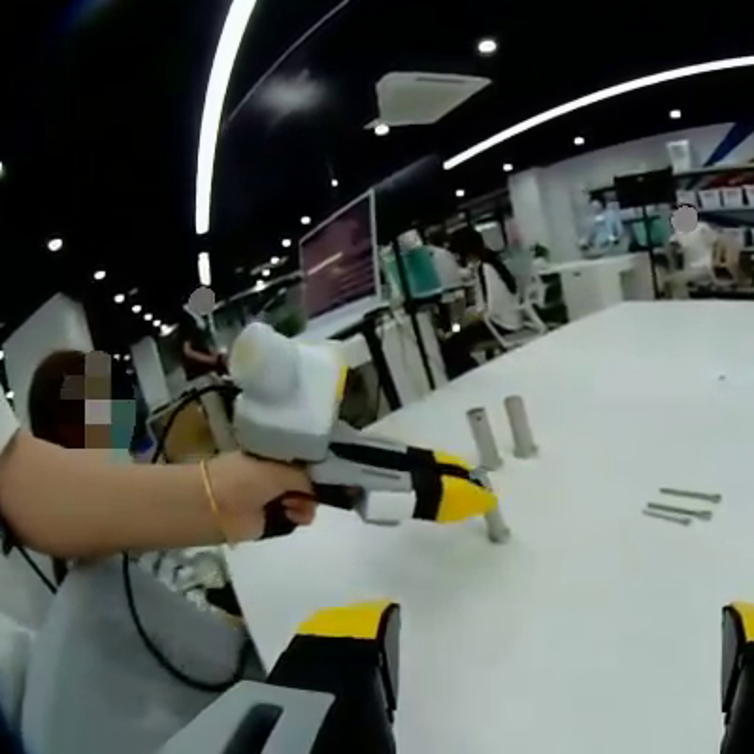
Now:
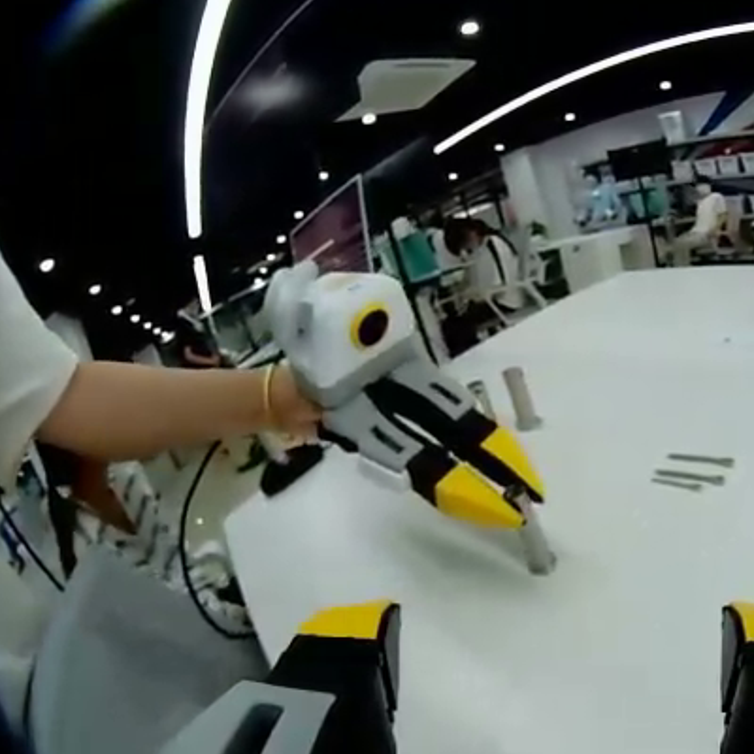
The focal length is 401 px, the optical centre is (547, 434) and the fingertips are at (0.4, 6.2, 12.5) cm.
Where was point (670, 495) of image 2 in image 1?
[660, 527]
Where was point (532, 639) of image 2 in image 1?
[526, 656]
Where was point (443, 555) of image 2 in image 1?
[441, 571]
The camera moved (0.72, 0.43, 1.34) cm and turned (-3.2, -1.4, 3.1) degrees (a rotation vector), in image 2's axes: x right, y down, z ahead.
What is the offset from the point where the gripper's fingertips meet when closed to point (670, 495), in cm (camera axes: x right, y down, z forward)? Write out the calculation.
Same point in image 1: (660, 527)
Lens distortion: small
Without the rotation = (660, 527) rotated by (3.2, 1.4, -3.1) degrees = (674, 498)
Parallax in x = 674 - 670 = 4 px, too small to triangulate
Depth by eye ≈ 26.8 cm
Right of the camera ≈ 8.5 cm
Down from the camera ≈ 4.3 cm
From the fingertips = (right, down, depth) - fingertips = (8.5, 4.3, 26.8) - (0.4, 6.2, 12.5) = (8.1, -1.9, 14.3) cm
Between the fingers? no
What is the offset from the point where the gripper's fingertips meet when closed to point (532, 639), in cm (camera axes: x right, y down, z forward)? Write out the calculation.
Same point in image 1: (526, 656)
Lens distortion: large, but it mostly cancels out here
Without the rotation = (526, 656) rotated by (3.2, 1.4, -3.1) degrees = (547, 628)
Parallax in x = 547 - 532 = 15 px
Pixels from centre = 547 - 547 = 0 px
Depth = (focal length × move right - pixels from centre × move ahead) / parallax = (401 × 0.72 - 0 × 1.34) / 15 = (288.72 - 0) / 15 = 288.72 / 15 = 19.2 cm
Right of the camera ≈ -0.8 cm
Down from the camera ≈ 10.8 cm
From the fingertips = (right, down, depth) - fingertips = (-0.8, 10.8, 19.2) - (0.4, 6.2, 12.5) = (-1.2, 4.6, 6.7) cm
Between the fingers? no
